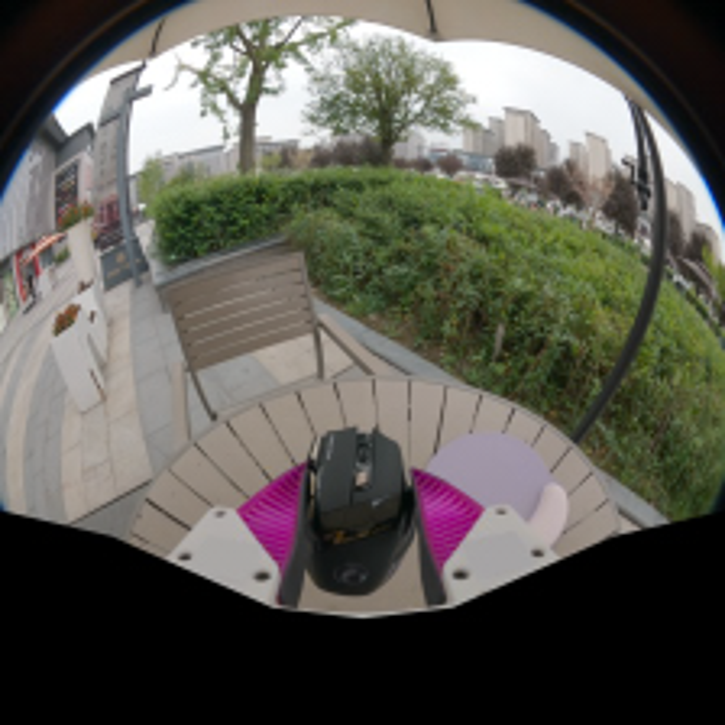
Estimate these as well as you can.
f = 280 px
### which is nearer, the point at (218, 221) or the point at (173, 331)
the point at (173, 331)

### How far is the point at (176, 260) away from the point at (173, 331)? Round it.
1.0 meters

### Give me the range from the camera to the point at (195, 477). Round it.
0.4 meters

